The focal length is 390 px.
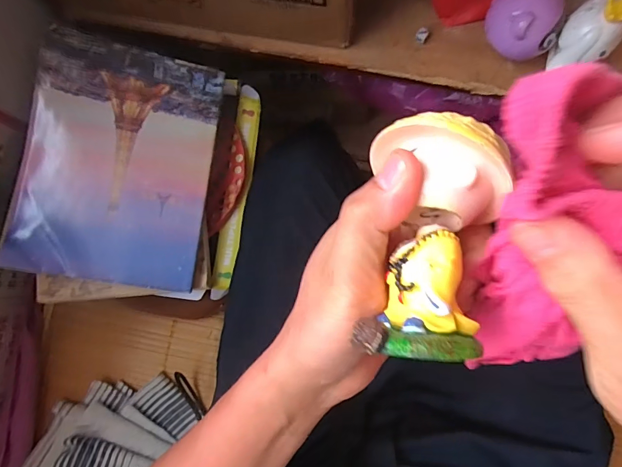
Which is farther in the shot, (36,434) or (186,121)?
(36,434)

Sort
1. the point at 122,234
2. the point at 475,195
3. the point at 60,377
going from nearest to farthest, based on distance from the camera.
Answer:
the point at 475,195 → the point at 122,234 → the point at 60,377

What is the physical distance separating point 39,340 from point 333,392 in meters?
0.493

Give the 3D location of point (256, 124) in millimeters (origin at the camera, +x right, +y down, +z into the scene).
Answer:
(-66, -131, 511)

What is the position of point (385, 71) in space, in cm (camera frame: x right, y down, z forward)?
(8.7, -18.2, 47.1)

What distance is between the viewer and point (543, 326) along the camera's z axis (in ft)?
0.532

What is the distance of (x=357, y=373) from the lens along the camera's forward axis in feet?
0.692

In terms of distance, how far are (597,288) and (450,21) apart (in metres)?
0.425

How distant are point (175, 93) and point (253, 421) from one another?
0.380 metres

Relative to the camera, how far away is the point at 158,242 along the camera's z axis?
43.7cm

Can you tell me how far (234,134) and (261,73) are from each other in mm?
215

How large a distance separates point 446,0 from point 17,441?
73.9 centimetres

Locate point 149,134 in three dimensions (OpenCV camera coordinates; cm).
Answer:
(-17.6, -10.5, 45.4)

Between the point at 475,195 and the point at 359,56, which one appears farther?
the point at 359,56

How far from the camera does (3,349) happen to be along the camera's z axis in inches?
19.90

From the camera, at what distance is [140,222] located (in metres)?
0.436

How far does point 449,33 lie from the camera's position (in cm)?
46.2

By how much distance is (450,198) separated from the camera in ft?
0.525

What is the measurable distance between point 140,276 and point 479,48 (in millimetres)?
445

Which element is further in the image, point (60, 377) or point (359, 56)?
point (60, 377)

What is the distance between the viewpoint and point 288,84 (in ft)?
2.290

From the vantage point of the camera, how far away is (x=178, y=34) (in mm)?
491

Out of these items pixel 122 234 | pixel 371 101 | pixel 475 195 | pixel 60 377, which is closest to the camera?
pixel 475 195
